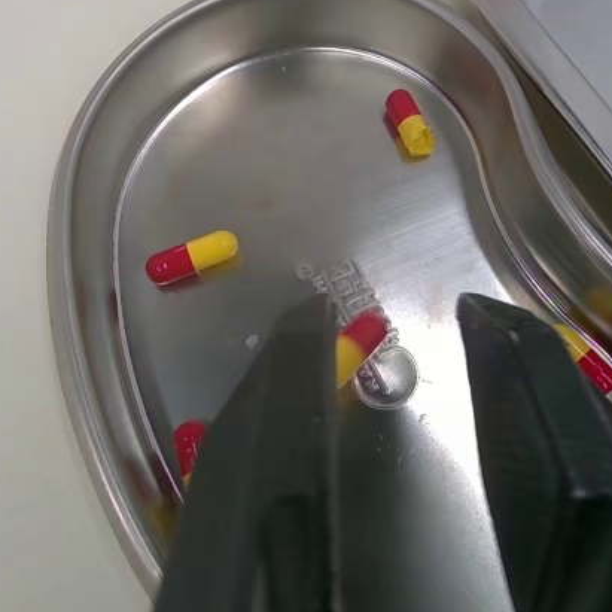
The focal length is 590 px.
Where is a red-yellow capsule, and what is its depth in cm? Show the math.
Location: (176, 264)
Edges: (148, 273), (238, 241)
Apparent size = sqrt((238 - 148)**2 + (273 - 241)**2) = 96 px
True size ~ 2.2 cm
Distance from the camera = focal length * true size / apparent size = 590 * 2.2 / 96 = 13.5 cm
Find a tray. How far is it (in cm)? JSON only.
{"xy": [236, 119], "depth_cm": 15.9}
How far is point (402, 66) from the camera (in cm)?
16.5
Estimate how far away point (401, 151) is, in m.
0.157
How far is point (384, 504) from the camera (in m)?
0.125
